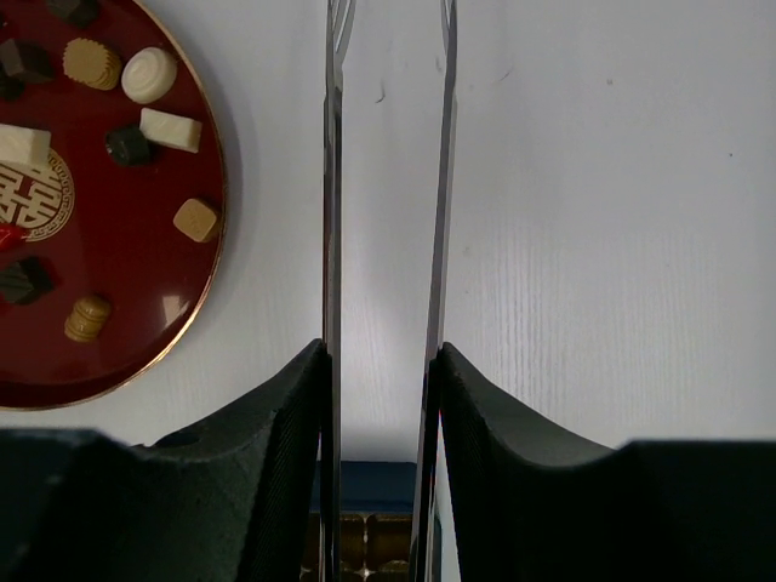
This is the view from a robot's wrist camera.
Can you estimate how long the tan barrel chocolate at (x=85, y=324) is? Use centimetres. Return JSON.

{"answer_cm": 3.4}

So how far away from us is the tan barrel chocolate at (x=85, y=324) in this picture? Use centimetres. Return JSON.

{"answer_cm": 32.2}

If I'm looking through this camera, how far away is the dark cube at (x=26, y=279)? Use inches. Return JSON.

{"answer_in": 12.5}

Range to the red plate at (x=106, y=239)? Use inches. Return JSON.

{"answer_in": 13.0}

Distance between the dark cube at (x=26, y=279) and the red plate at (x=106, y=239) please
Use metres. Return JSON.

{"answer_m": 0.057}

